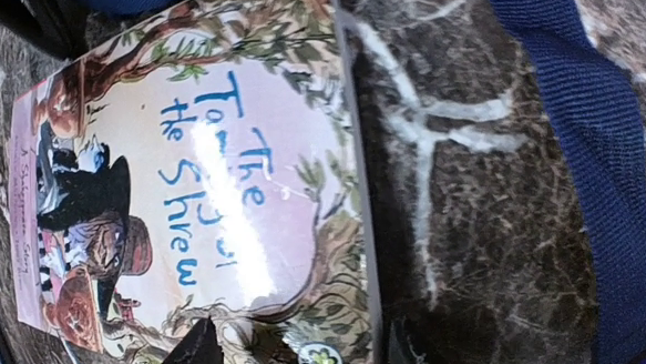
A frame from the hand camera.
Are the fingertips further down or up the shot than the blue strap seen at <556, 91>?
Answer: down
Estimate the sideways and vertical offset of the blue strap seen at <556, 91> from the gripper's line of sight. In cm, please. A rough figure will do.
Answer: 5 cm right, 7 cm up
